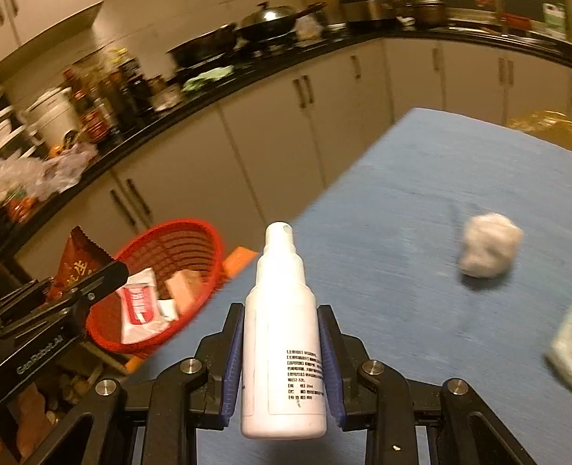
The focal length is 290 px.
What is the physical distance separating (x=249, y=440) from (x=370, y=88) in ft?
5.205

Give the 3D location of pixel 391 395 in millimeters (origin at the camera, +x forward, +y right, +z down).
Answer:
(61, 27, 42)

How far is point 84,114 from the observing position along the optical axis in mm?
661

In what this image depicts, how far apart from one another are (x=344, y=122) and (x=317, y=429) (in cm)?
139.3

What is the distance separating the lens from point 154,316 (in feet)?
1.065

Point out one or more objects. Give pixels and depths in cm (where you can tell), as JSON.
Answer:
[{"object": "red-and-white packet", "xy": [138, 304], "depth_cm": 32.9}, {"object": "white spray bottle", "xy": [283, 335], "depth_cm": 9.1}, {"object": "yellow plastic bag", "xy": [561, 135]}, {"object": "crumpled white wad", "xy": [489, 252], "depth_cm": 18.3}, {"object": "blue table", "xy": [423, 206], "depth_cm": 29.0}]

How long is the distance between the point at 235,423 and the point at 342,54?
1.393 m

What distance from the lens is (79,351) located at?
2.637 ft

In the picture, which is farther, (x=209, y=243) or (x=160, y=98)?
(x=160, y=98)

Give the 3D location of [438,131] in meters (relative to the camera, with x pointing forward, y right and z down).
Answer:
(0.401, 0.252, -0.168)

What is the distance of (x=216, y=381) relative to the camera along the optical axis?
69mm

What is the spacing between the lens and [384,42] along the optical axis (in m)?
1.284

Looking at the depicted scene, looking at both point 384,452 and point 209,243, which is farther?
point 209,243

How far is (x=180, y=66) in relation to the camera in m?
0.950

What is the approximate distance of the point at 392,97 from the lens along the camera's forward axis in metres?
1.516

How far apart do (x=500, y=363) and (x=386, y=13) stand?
5.617ft

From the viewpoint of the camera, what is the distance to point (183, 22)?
1.031 m

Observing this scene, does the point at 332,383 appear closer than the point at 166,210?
Yes
